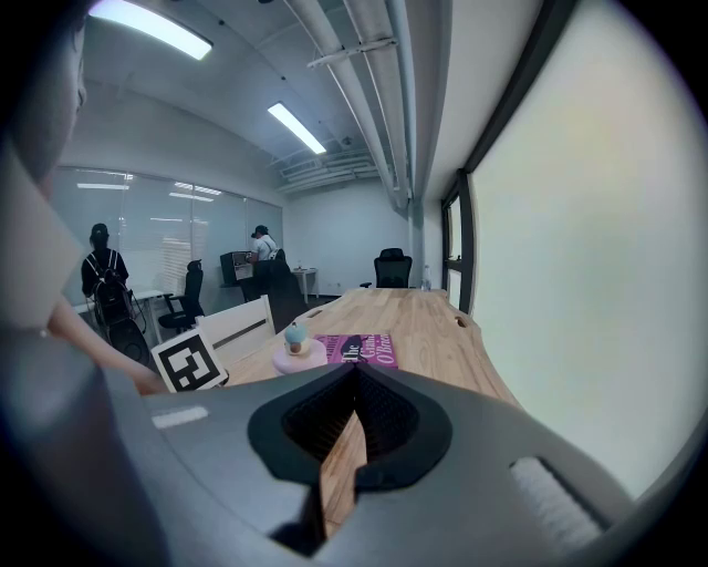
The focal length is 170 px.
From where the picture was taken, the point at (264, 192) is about 322 centimetres away.
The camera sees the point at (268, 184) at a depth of 326 centimetres.
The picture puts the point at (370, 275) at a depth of 354 centimetres.
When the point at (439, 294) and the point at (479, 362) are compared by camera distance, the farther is the point at (439, 294).
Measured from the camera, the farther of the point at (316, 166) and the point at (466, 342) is the point at (316, 166).
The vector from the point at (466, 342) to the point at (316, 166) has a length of 374 centimetres.
